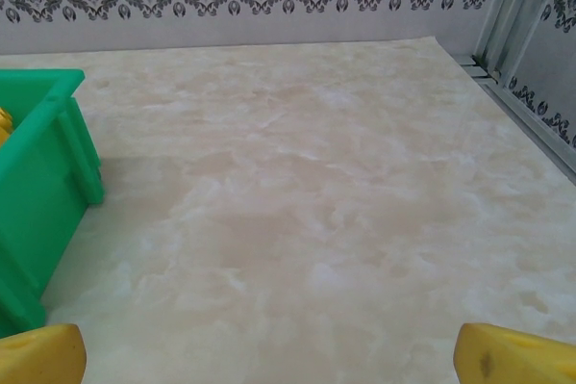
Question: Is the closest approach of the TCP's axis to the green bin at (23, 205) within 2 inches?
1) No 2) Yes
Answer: 1

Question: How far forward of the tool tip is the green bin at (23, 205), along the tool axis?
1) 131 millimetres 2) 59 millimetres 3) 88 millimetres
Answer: 3

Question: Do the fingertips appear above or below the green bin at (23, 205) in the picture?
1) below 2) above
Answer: 1

